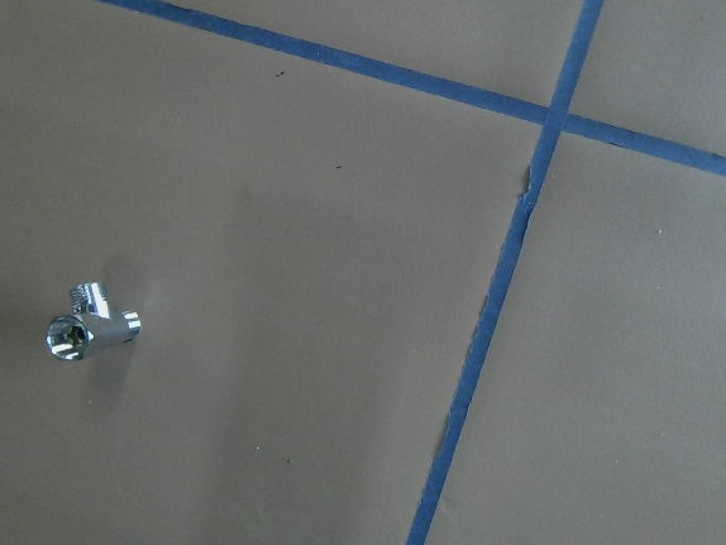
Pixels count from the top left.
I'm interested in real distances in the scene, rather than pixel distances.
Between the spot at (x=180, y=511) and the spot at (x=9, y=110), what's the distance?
The segment joining the spot at (x=180, y=511) and the spot at (x=9, y=110) has a length of 27.1 centimeters.
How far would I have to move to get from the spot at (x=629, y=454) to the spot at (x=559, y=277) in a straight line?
The spot at (x=629, y=454) and the spot at (x=559, y=277) sit about 10.6 centimeters from each other.
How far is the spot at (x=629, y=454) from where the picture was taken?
From the viewpoint of this photo, the spot at (x=629, y=454) is 32.3 centimeters away.
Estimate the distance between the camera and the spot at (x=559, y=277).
The spot at (x=559, y=277) lies at roughly 32.6 centimeters from the camera.
